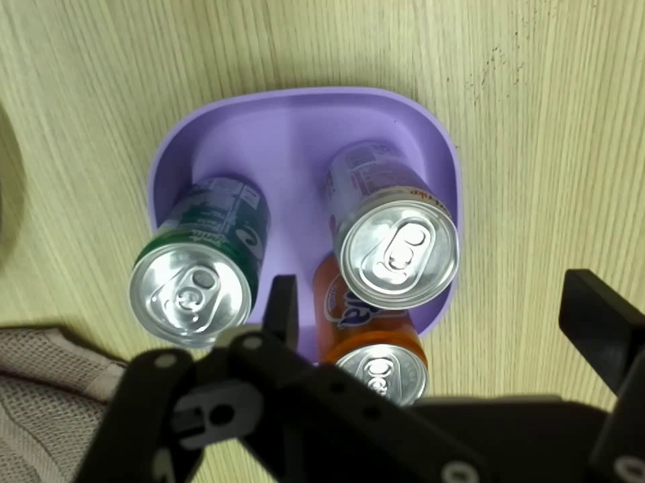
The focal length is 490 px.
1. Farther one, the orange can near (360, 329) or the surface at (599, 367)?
The orange can near (360, 329) is more distant.
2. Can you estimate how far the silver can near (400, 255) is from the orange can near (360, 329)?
The distance is about 0.047 m.
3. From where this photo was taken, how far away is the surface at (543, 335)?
Maybe 0.370 m.
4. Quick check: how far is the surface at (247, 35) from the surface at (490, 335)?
They're about 0.267 m apart.
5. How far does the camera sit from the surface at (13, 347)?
The surface at (13, 347) sits about 0.337 m away.
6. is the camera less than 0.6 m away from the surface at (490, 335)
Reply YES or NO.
YES.
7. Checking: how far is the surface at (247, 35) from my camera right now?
0.275 m from the camera.
